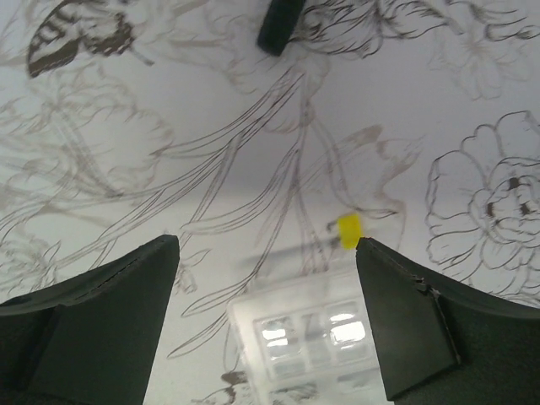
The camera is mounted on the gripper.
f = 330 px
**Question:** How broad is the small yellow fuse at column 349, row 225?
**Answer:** It's about 1.3 cm across.

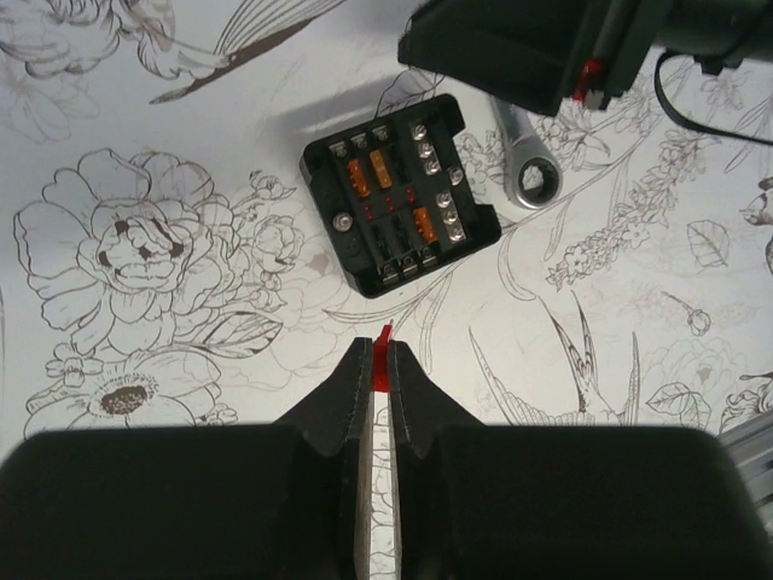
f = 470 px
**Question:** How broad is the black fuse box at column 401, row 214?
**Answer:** It's about 8.3 cm across.

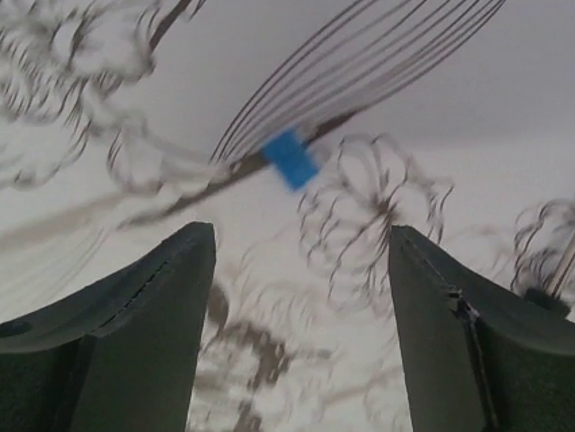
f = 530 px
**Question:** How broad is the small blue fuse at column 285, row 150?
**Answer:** It's about 1.2 cm across.

